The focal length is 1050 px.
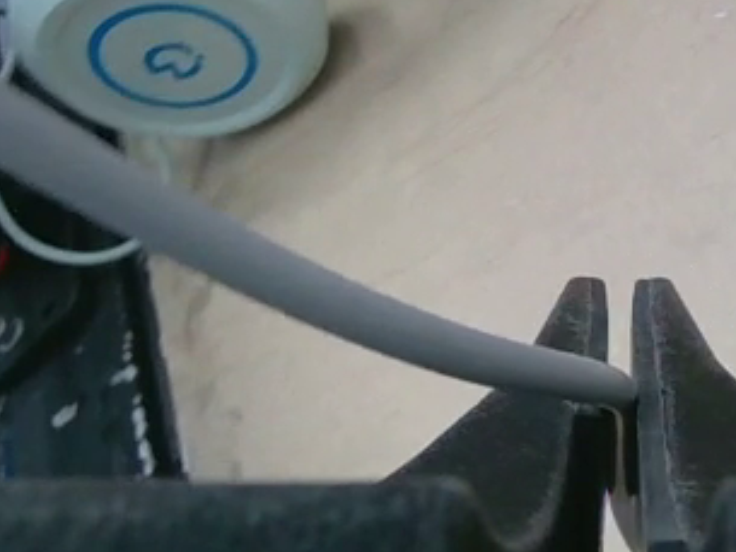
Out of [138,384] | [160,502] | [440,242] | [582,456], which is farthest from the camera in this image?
[138,384]

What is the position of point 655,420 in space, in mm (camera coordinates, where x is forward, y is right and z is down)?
(92, 25, 13)

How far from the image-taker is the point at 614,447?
0.086 metres

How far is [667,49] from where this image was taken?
0.281 meters

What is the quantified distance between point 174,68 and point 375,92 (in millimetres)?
66

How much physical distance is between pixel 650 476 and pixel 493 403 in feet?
0.076

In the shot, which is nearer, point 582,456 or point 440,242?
point 582,456

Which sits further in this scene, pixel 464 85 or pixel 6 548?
pixel 464 85

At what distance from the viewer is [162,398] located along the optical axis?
387mm

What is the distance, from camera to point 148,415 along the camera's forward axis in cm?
37.9

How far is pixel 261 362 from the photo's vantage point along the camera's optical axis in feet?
1.151

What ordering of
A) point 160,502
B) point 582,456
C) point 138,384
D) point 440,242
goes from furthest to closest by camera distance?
point 138,384
point 440,242
point 582,456
point 160,502

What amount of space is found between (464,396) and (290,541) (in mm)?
252

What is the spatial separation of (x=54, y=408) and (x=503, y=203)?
0.642 ft

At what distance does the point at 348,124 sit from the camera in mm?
372

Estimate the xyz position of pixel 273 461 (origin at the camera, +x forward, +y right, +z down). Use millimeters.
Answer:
(327, -25, 54)

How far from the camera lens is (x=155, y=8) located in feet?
1.139

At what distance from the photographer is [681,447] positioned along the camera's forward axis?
0.083 metres

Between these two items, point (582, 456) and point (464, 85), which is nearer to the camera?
point (582, 456)

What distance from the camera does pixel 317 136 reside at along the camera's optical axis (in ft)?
1.251

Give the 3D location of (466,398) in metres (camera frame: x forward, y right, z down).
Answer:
(0.284, 0.027, 0.033)

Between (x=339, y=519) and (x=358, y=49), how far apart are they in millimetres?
362

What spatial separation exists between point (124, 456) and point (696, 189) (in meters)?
0.213
